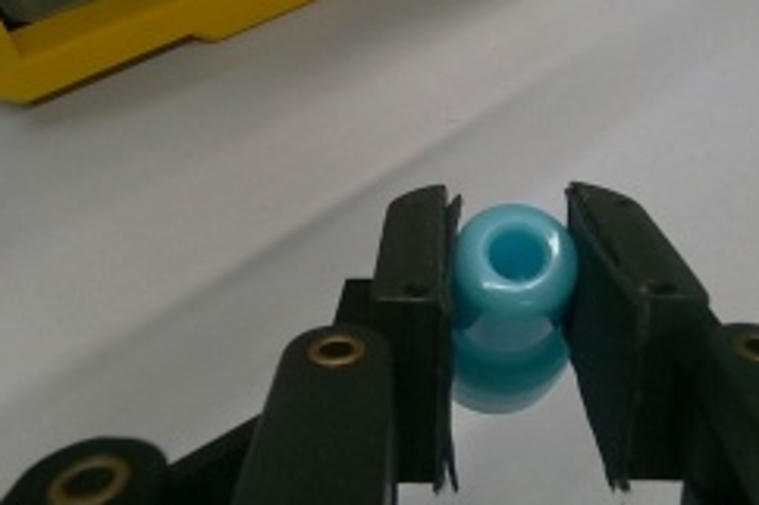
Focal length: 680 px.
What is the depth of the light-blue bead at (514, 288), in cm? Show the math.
True size ~ 2.9 cm
Endpoints: (512, 409), (517, 206)
Size in pixels = sqrt((517 - 512)**2 + (409 - 206)**2) = 203 px
Depth = focal length * true size / size in pixels = 680 * 2.9 / 203 = 9.7 cm
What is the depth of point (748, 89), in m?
0.262
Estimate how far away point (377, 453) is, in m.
0.057
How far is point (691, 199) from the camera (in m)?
0.226
